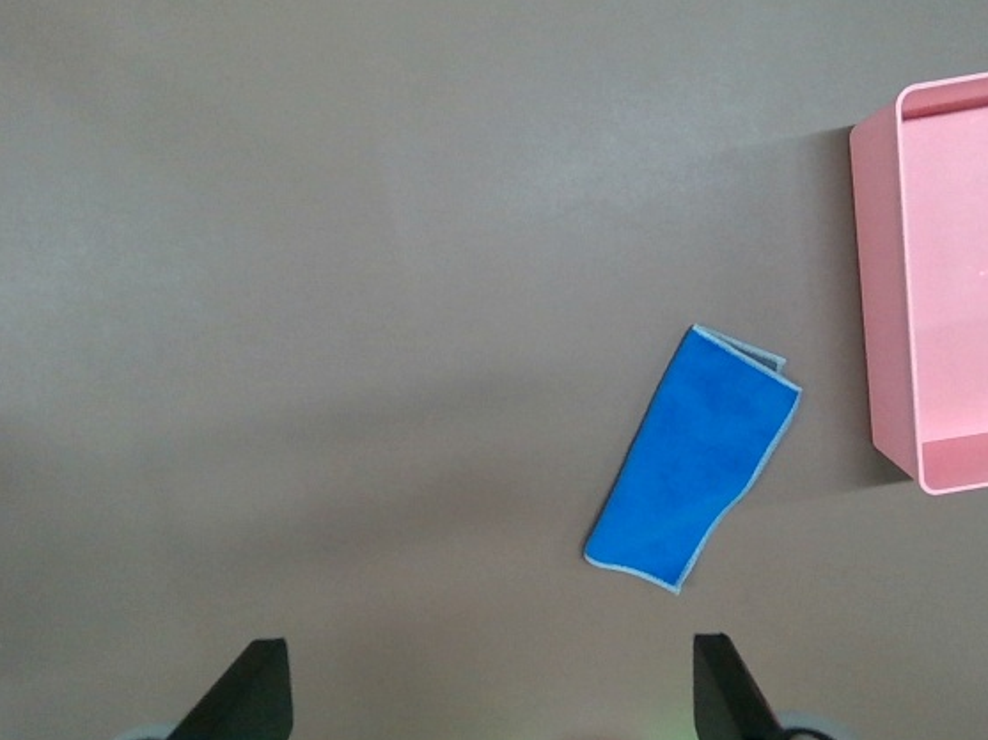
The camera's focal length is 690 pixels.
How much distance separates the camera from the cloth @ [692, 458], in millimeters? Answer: 650
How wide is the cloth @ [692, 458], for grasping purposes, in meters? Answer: 0.120
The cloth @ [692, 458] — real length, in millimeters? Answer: 246
